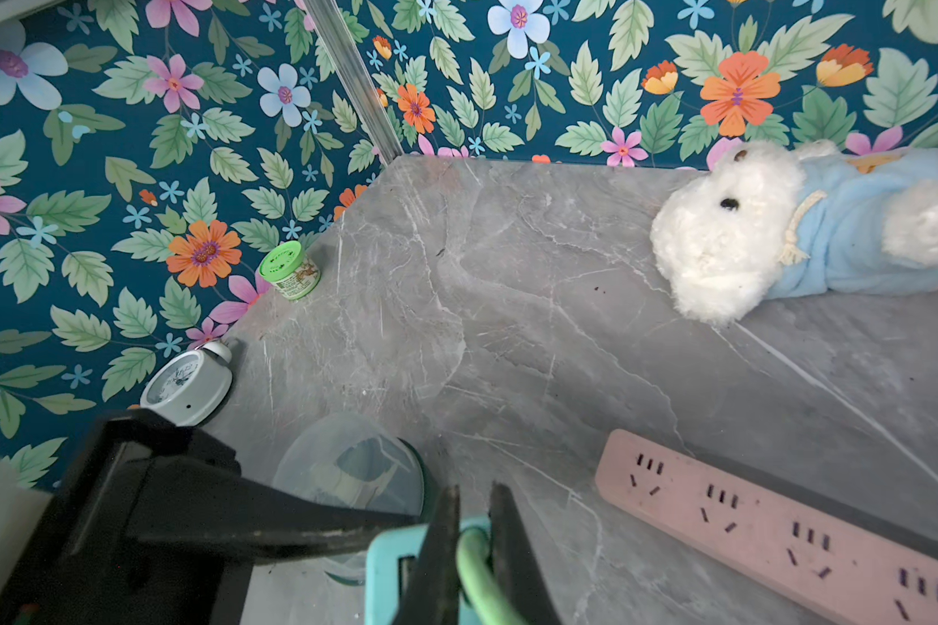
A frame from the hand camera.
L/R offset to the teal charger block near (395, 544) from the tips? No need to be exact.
Probably 0.02 m to the left.
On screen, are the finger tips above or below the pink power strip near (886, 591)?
In the image, the finger tips are above the pink power strip near (886, 591).
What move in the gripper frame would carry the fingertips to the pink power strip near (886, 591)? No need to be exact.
Move the gripper 0.20 m to the right, 0.12 m down and 0.04 m forward.
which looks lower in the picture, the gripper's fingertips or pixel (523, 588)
In the picture, pixel (523, 588) appears lower than the gripper's fingertips.
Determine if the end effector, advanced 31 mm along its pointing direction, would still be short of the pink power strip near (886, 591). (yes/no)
yes
